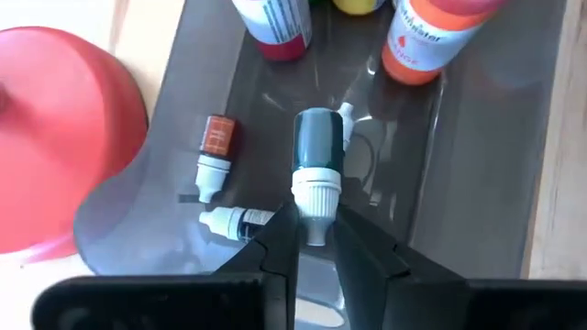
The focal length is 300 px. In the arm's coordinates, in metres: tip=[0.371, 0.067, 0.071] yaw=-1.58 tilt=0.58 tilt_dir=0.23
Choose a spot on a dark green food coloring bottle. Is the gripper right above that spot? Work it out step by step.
Dark green food coloring bottle: at (319, 146)
Where the gripper would land: (322, 219)
Gap right in the image ≈ 0.001 m
Gap up in the image ≈ 0.025 m
Image right, in the arm's axes = (cos(yaw), sin(yaw)) = (cos(-1.58), sin(-1.58)) = (-0.009, -1.000)
Image up, in the arm's axes = (-sin(yaw), cos(yaw)) = (1.000, -0.009)
Move = gap right × image right + gap up × image up = 0.001 × (-0.009, -1.000) + 0.025 × (1.000, -0.009) = (0.025, -0.001) m
Goal = tip + move = (0.371, 0.067) + (0.025, -0.001) = (0.396, 0.066) m
Distance to move = √(0.025² + (-0.001)²) = 0.025 m
Lined up (within 0.02 m)? 0.025 ≥ 0.02, so no
